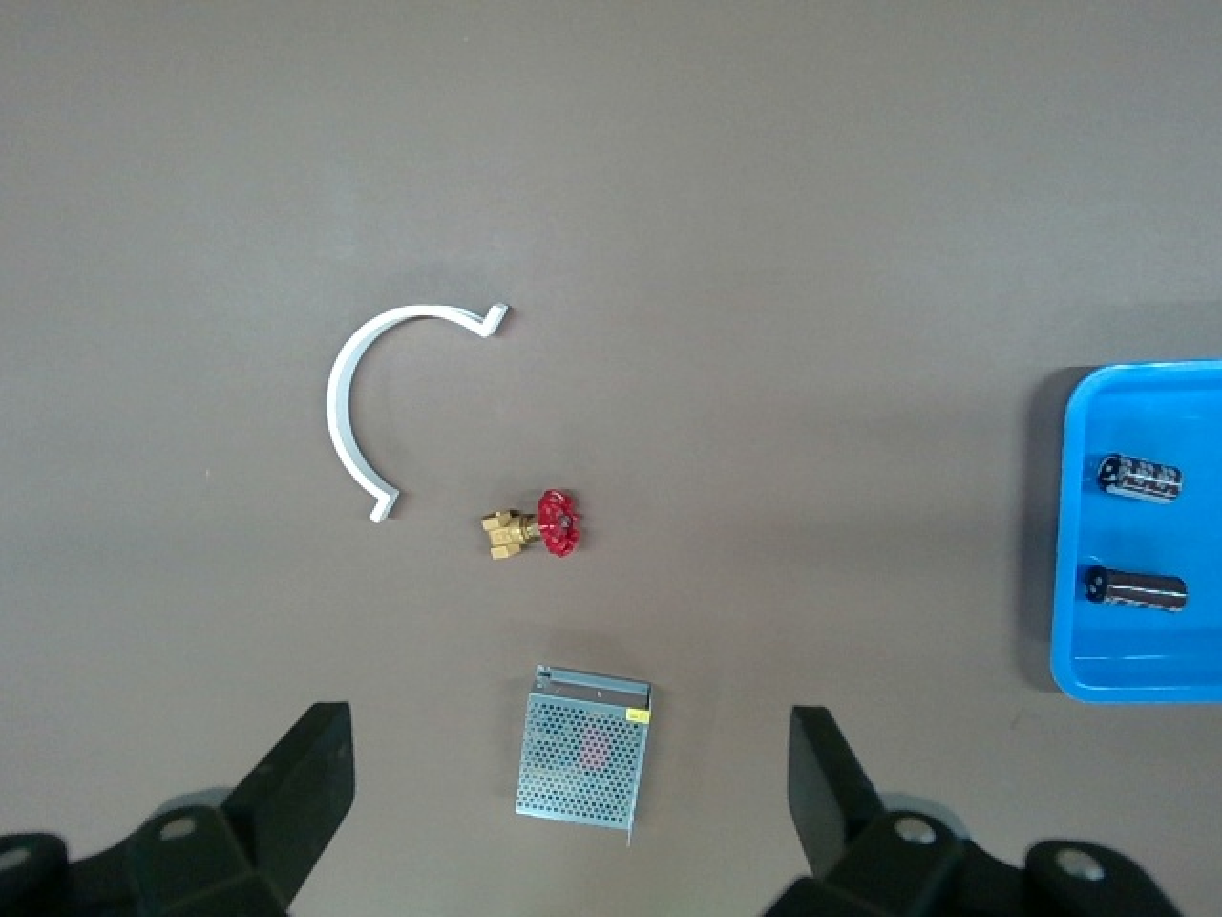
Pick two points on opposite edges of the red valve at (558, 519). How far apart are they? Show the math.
Physical size ≈ 4.8 cm
Edge pixels: (558, 491), (558, 554)
Size in the image = 554 - 491 = 63 px
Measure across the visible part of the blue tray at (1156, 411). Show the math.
Physical size ≈ 26.2 cm
Edge pixels: (1136, 365), (1136, 702)
Size in the image = 702 - 365 = 337 px
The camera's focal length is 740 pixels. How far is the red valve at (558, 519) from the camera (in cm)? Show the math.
Depth = focal length · physical size / size in the image = 740 · 4.8 / 63 = 56.4 cm
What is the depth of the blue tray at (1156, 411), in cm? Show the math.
Depth = focal length · physical size / size in the image = 740 · 26.2 / 337 = 57.5 cm
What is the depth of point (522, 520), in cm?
58.8
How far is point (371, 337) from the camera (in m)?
0.58
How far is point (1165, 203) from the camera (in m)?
0.54
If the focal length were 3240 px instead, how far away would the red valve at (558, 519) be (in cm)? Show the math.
Depth = focal length · physical size / size in the image = 3240 · 4.8 / 63 = 246.9 cm
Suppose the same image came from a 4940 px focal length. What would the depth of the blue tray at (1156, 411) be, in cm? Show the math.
Depth = focal length · physical size / size in the image = 4940 · 26.2 / 337 = 384.1 cm
